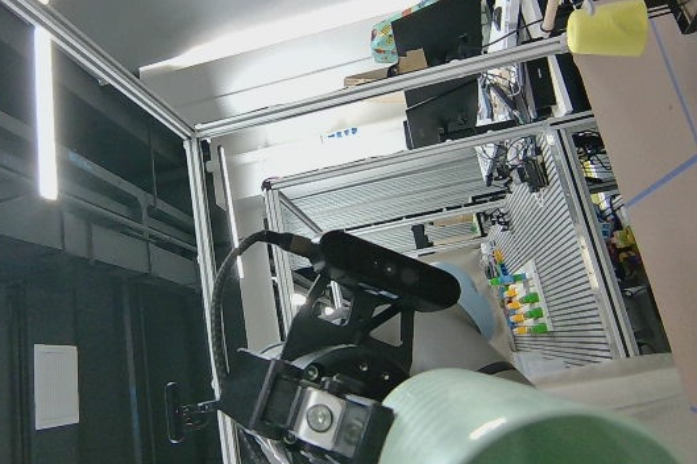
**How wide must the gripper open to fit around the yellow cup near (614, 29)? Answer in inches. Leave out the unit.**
2.6

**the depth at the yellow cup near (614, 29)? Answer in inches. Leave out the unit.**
30.9

